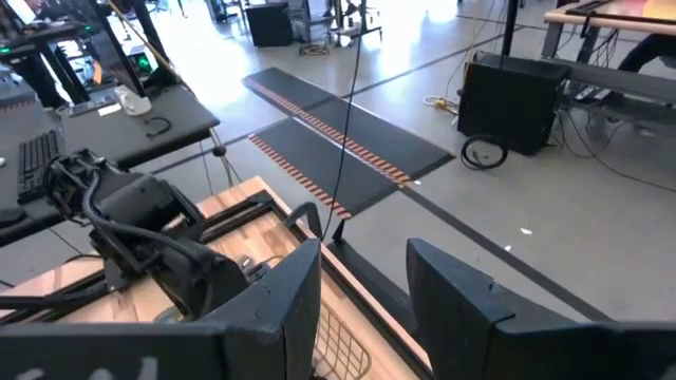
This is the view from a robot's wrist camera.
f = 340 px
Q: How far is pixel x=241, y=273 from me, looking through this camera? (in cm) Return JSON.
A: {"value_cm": 35.0}
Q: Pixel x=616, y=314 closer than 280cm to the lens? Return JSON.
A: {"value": true}
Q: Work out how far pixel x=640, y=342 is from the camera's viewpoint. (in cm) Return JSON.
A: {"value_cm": 3.6}
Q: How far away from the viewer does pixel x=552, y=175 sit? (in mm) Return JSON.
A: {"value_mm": 2311}
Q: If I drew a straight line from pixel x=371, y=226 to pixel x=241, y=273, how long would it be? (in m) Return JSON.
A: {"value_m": 1.798}
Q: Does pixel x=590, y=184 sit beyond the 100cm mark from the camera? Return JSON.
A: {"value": true}
